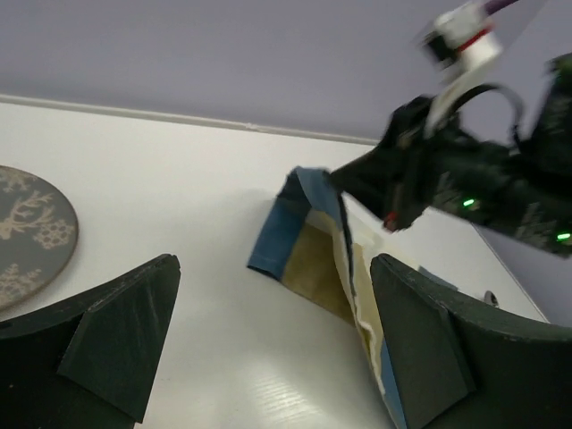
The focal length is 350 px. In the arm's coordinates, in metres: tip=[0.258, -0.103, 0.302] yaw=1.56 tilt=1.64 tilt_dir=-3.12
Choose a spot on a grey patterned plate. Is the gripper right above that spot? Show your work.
Grey patterned plate: at (38, 219)
Going straight down, the gripper lands at: (172, 423)
Gap right in the image ≈ -0.207 m
Gap up in the image ≈ 0.203 m
Image right, in the arm's axes = (cos(yaw), sin(yaw)) = (cos(1.56), sin(1.56)) = (0.011, 1.000)
Image up, in the arm's axes = (-sin(yaw), cos(yaw)) = (-1.000, 0.011)
Move = gap right × image right + gap up × image up = -0.207 × (0.011, 1.000) + 0.203 × (-1.000, 0.011) = (-0.205, -0.205) m
Goal = tip + move = (0.258, -0.103) + (-0.205, -0.205) = (0.053, -0.308) m
Distance to move = √((-0.205)² + (-0.205)²) = 0.290 m
Lined up (within 0.02 m)? 0.290 ≥ 0.02, so no
